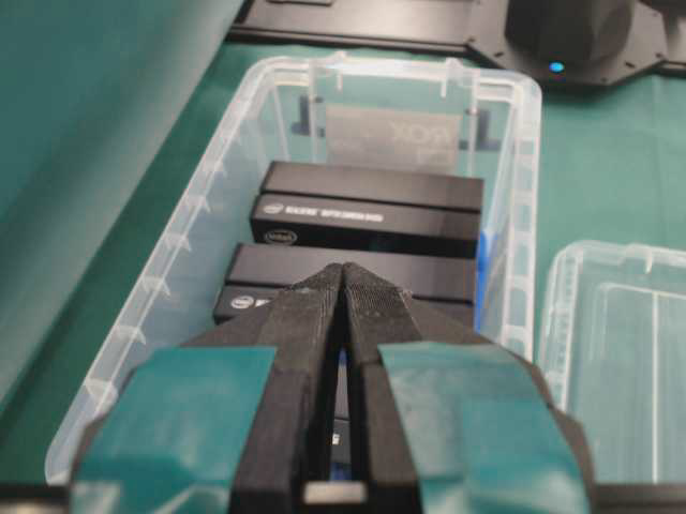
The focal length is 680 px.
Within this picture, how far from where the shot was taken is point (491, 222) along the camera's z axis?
47.1 cm

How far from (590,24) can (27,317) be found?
1.819 feet

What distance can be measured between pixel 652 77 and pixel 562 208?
0.223 metres

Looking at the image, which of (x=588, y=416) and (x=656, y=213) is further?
(x=656, y=213)

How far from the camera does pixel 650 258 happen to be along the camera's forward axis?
514 mm

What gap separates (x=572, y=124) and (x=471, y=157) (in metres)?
0.225

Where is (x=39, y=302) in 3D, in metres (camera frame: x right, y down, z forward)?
(-0.213, 0.037, 0.497)

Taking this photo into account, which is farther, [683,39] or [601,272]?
[683,39]

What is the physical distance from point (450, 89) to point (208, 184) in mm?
170

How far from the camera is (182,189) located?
60.7cm

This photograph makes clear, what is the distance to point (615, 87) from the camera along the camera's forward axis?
67.4 centimetres

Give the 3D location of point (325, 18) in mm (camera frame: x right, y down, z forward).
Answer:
(-6, -268, 780)

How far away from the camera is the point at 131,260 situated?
0.553m

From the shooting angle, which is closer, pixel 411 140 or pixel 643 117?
pixel 411 140

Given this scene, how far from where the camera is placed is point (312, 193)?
1.417 feet

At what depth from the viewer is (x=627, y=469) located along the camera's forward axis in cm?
41.5

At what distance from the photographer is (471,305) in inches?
14.67

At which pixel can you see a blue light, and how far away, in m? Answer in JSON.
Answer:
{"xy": [556, 66], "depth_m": 0.670}
